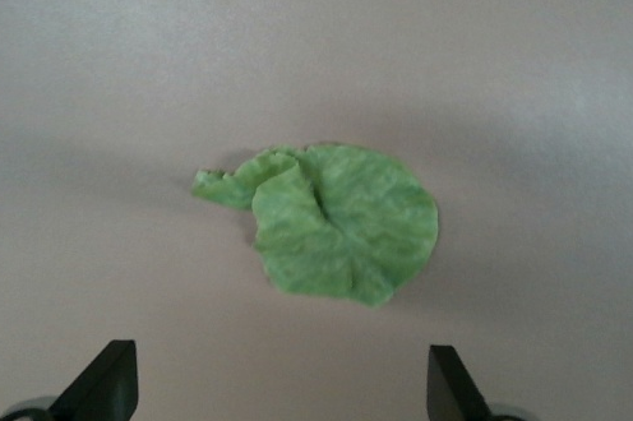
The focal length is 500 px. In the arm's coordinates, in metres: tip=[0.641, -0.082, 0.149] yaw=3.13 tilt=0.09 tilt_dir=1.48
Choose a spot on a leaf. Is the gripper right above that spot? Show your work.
Leaf: pixel (345, 217)
Where the gripper would land: (298, 241)
Gap right in the image ≈ 0.029 m
Gap up in the image ≈ 0.012 m
Image right, in the arm's axes = (cos(yaw), sin(yaw)) = (cos(3.13), sin(3.13)) = (-1.000, 0.012)
Image up, in the arm's axes = (-sin(yaw), cos(yaw)) = (-0.012, -1.000)
Move = gap right × image right + gap up × image up = 0.029 × (-1.000, 0.012) + 0.012 × (-0.012, -1.000) = (-0.029, -0.012) m
New position = tip + move = (0.641, -0.082) + (-0.029, -0.012) = (0.612, -0.094) m
Distance to move = √((-0.029)² + (-0.012)²) = 0.031 m
Lined up (within 0.02 m)? 0.031 ≥ 0.02, so no
